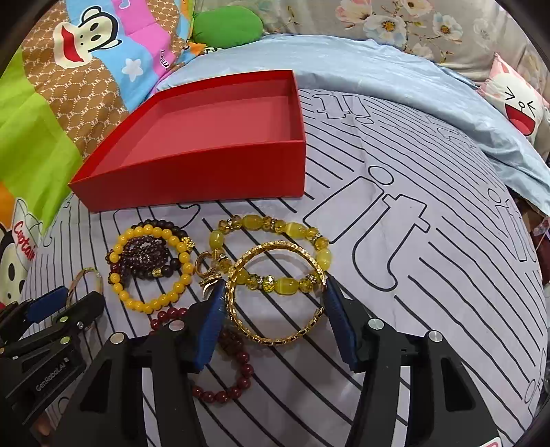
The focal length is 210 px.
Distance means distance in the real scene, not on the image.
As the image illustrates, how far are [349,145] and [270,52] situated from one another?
0.488 meters

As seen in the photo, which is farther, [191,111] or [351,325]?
[191,111]

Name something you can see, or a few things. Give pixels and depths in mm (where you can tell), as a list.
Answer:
- light blue sheet (377,69): 349 mm
- striped sheet (429,275): 120 mm
- yellow bead bracelet (151,306)
- wide gold bangle (265,341)
- yellow stone bracelet (254,220)
- cat-face pillow (515,103)

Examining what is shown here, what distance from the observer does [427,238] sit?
0.136 metres

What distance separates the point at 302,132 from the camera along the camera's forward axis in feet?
0.422

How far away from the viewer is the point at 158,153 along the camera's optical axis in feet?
0.746

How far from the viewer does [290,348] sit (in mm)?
107

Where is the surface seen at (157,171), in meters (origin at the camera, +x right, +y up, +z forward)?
(-0.092, 0.047, 0.144)

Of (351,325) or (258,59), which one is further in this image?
(258,59)

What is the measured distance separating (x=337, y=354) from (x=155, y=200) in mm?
185

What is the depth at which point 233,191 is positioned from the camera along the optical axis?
0.531ft

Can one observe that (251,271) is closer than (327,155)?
Yes

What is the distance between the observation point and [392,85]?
0.281m

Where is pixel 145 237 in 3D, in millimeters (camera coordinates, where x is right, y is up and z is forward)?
(-93, -4, 132)

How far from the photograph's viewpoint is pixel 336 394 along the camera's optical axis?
0.088 meters

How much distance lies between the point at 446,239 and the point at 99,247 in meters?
0.311

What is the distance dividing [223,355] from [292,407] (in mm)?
50

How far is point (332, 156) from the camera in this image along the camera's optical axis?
0.196m
